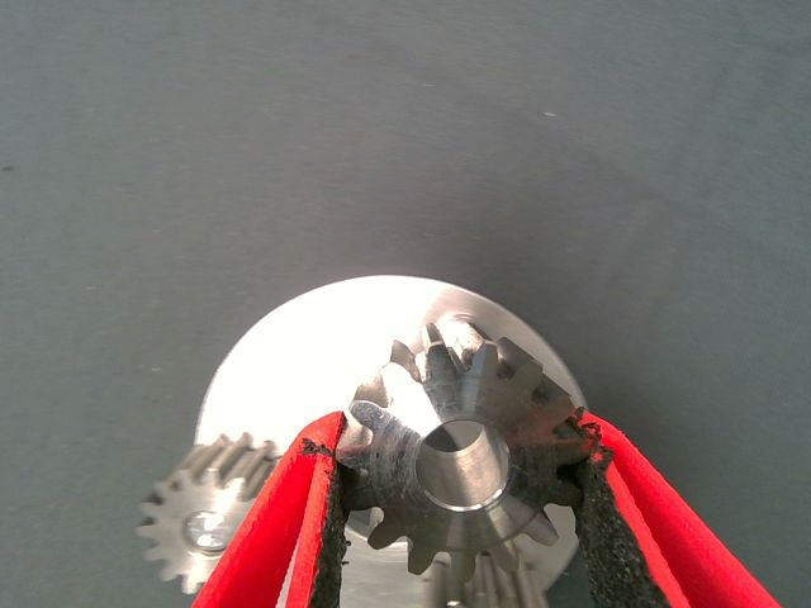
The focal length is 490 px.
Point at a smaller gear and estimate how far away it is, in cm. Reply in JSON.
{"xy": [195, 509], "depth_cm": 13.8}
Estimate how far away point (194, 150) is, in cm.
15.6
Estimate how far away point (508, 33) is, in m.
0.154
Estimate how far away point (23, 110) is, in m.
0.154
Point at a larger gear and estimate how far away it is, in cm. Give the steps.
Pixel: (460, 437)
Edge pixels: (359, 389), (543, 510)
Apparent span = √((543 - 359)² + (510 - 389)²) = 220 px
Physical span ≈ 3.7 cm
Distance = focal length · physical span / apparent span = 490 · 3.7 / 220 = 8.2 cm
